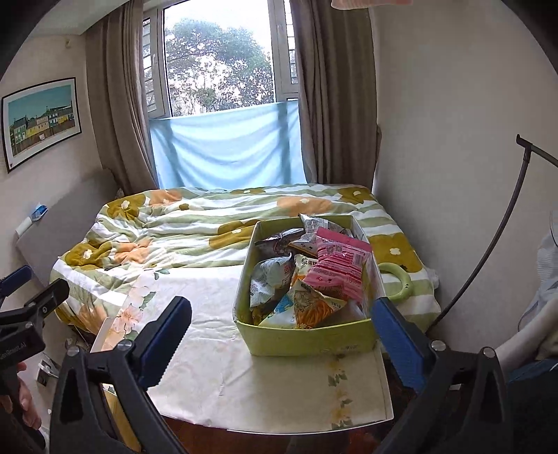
- How much distance separates the camera from point (x=125, y=149)?
- About 4 feet
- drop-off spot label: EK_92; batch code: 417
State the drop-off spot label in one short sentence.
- The drop-off spot label is EK_92.
- Answer this for the image: the floral cloth @ (x=209, y=308) closer to the camera than the pink bag @ (x=340, y=267)?
- No
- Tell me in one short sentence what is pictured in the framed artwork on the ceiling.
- The framed artwork is on the left wall, not the ceiling, and it shows a row of colorful buildings.
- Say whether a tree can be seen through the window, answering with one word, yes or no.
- Yes
- I'm checking: the yellow-green box @ (x=307, y=336) further than 1.7 feet from the camera?
- No
- Can you tell how far point (x=310, y=139) is from the camera?
- About 4 feet
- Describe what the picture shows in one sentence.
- A gripper's dark jaws frame a bedroom scene where a green bin full of shiny packets sits on a floral-covered table in front of a bed and a curtained window.
